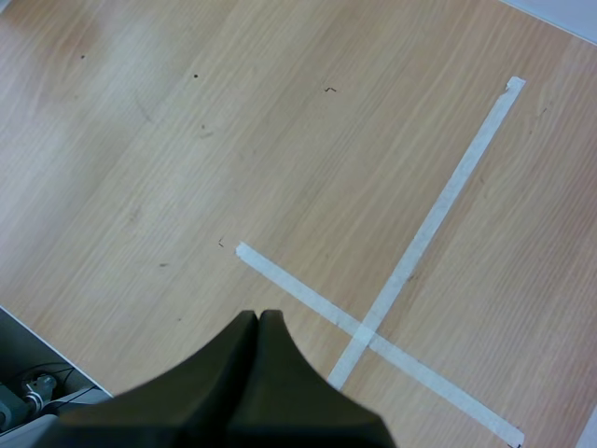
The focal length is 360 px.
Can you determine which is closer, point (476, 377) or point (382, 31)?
point (476, 377)

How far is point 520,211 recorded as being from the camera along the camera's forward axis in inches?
10.98

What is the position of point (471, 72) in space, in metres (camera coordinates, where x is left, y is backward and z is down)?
(-0.142, -0.302, -0.131)

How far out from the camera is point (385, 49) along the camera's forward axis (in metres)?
0.311

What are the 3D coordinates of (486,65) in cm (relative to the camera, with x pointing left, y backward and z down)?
(-15.5, -30.2, -13.6)

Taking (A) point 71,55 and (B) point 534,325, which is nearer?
(B) point 534,325

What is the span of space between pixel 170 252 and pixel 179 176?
6.4cm

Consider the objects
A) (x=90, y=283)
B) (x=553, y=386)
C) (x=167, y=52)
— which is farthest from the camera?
(x=167, y=52)

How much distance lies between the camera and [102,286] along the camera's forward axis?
289 millimetres

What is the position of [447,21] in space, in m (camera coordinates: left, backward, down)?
(-0.126, -0.312, -0.180)

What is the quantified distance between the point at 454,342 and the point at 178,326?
0.209 metres

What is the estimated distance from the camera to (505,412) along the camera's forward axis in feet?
0.835

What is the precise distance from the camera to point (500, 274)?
27.2 cm

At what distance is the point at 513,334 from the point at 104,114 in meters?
0.378

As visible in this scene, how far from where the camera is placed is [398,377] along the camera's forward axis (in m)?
0.263

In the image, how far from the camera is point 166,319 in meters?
0.280

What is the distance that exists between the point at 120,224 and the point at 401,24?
295 mm

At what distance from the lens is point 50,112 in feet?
1.050

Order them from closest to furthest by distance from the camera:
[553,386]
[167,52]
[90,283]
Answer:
[553,386] < [90,283] < [167,52]

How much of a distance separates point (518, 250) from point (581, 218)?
5.5 cm

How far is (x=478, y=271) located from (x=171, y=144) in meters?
0.269

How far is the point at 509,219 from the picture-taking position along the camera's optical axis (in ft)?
0.913

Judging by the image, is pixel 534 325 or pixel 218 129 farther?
pixel 218 129
